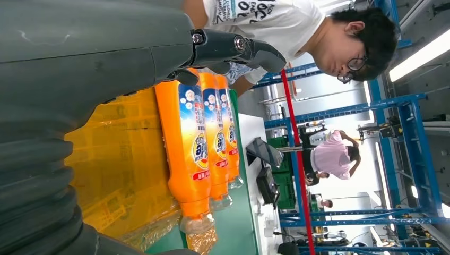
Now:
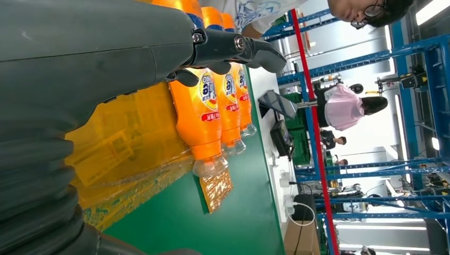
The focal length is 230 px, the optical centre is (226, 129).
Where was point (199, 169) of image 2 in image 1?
[186, 226]
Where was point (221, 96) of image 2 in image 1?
[212, 153]
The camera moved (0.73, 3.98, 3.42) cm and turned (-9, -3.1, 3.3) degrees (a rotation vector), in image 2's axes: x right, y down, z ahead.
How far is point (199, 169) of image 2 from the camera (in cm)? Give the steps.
Same point in image 1: (186, 226)
Lens distortion: small
With the camera's turn undone = (186, 226) rotated by (9, 3.1, -3.3) degrees = (205, 187)
Disparity in y = 187 - 169 = 18 px
Pixels from centre = 187 - 129 = 58 px
Depth = (focal length × move down - pixels from centre × move ahead) / disparity = (230 × 3.98 - 58 × 3.42) / 18 = (915.4 - 198.36) / 18 = 717.04 / 18 = 39.8 cm
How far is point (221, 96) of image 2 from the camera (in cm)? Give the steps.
Same point in image 1: (212, 153)
Lens distortion: small
With the camera's turn undone = (212, 153) rotated by (9, 3.1, -3.3) degrees = (225, 117)
Disparity in y = 117 - 96 = 21 px
Pixels from centre = 117 - 129 = -12 px
Depth = (focal length × move down - pixels from centre × move ahead) / disparity = (230 × 3.98 - (-12) × 3.42) / 21 = (915.4 - (-41.04)) / 21 = 956.44 / 21 = 45.5 cm
